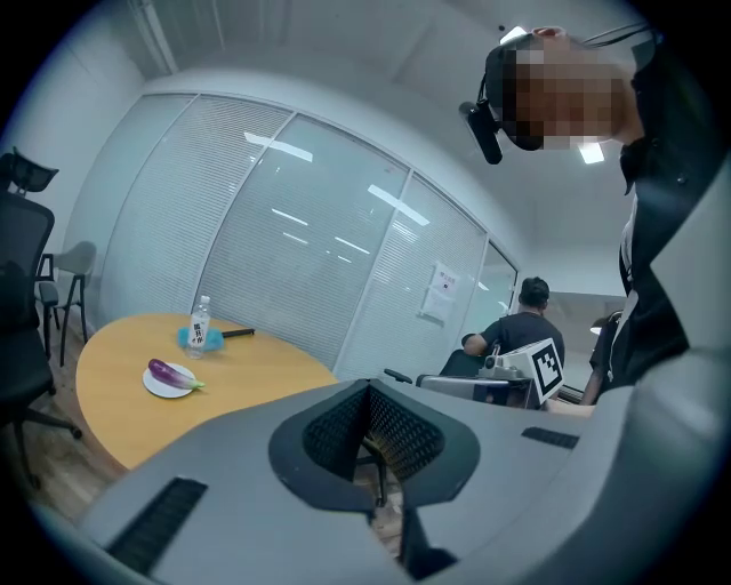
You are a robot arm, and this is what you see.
From the camera's viewpoint, the farther of the surface at column 273, row 317 and the surface at column 414, row 262 is the surface at column 414, row 262.
From the camera's viewpoint, the farther of the surface at column 344, row 162 and the surface at column 464, row 288 is the surface at column 464, row 288.
From the camera's viewpoint, the farther of the surface at column 211, row 299 and the surface at column 368, row 190 is the surface at column 368, row 190.
The surface at column 316, row 209 sits 110.5cm from the camera.
Between the surface at column 414, row 262 and the surface at column 211, row 299, the distance is 151.1cm.
